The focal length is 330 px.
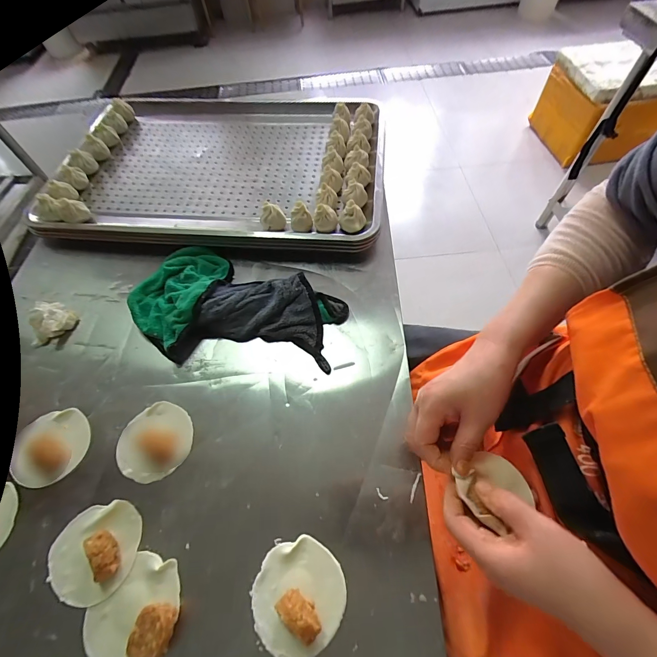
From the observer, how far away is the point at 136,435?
1.284 feet

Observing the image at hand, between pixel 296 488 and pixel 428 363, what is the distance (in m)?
0.240

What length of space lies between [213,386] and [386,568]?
27.5 centimetres

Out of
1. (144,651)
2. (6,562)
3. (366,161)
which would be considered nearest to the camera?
(144,651)

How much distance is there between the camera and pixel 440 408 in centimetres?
31.4

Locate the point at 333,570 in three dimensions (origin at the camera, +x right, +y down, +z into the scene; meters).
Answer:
(0.005, 0.229, 0.314)

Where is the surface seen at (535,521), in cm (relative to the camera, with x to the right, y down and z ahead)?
(15.7, 14.7, 25.4)

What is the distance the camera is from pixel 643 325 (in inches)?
7.96

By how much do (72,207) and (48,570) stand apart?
1.640 ft

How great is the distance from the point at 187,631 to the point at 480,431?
0.323 meters

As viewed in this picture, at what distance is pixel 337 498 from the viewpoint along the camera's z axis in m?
0.346

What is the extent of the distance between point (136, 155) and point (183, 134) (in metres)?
0.101

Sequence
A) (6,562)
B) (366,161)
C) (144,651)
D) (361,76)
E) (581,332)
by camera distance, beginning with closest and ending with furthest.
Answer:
(581,332) < (144,651) < (6,562) < (366,161) < (361,76)

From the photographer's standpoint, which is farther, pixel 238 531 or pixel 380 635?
pixel 238 531

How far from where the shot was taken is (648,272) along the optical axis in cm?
20.8

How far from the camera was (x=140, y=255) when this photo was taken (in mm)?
560

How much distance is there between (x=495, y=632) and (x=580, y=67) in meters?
2.132

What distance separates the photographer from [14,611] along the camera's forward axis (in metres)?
0.312

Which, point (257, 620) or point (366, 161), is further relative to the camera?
point (366, 161)

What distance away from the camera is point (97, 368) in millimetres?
443

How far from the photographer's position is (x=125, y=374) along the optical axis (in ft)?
1.434

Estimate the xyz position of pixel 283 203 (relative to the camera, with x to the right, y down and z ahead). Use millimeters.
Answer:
(-76, -213, 567)

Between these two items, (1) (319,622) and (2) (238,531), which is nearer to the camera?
(1) (319,622)
